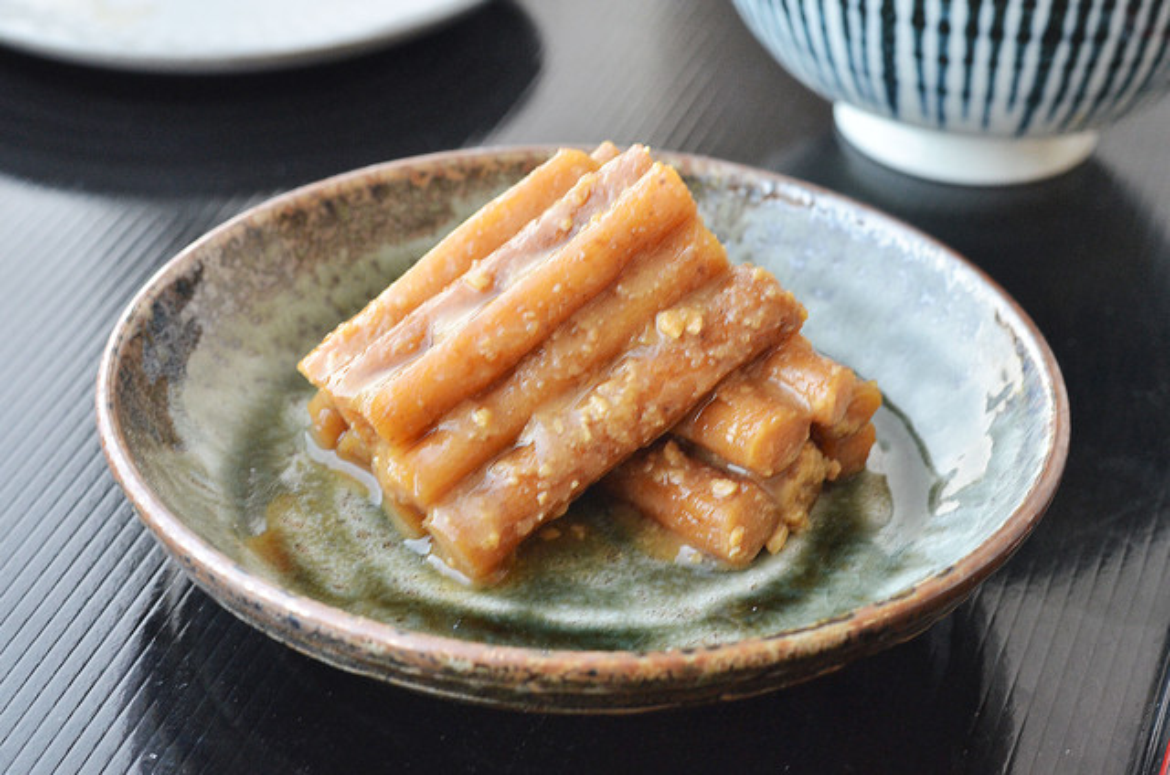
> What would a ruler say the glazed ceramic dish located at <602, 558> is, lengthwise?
12.3cm
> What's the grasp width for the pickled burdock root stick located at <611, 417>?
1.0cm
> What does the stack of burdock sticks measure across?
7.3cm
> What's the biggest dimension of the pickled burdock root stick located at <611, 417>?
5.4cm
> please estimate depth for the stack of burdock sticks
22.7cm
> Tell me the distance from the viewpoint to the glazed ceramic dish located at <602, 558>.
22.6cm
